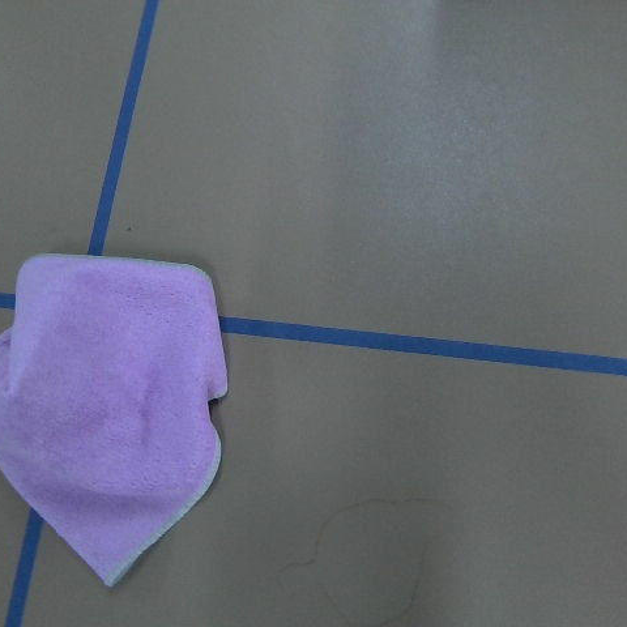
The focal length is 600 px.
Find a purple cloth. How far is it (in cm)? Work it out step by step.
Pixel: (105, 372)
Endpoints: (85, 561), (115, 259)
Size in pixels = sqrt((115 - 85)^2 + (561 - 259)^2) = 303 px
Real size: about 17.5 cm
Distance = focal length * real size / size in pixels = 600 * 17.5 / 303 = 34.7 cm
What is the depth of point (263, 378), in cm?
37.1
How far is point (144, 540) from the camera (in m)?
0.350
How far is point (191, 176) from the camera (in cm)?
40.4
